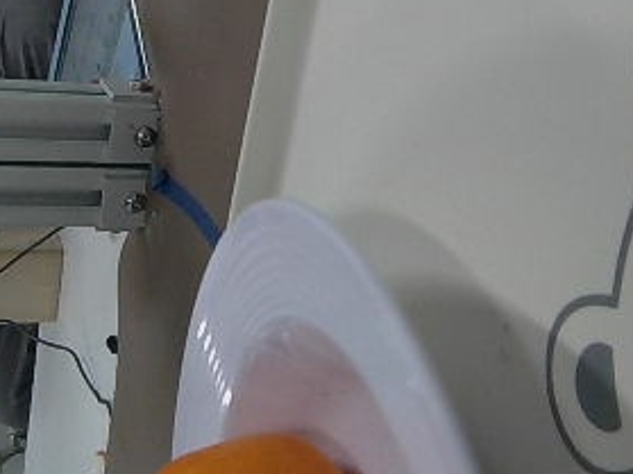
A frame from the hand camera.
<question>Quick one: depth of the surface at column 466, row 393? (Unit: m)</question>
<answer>0.260 meters or so.</answer>
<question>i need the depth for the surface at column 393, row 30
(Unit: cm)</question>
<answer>Depth: 28.7 centimeters.</answer>
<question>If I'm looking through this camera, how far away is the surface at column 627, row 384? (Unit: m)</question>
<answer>It's roughly 0.209 meters from the lens.</answer>
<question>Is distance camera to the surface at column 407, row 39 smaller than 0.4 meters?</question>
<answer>yes</answer>
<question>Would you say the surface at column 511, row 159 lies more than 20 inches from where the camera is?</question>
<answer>no</answer>
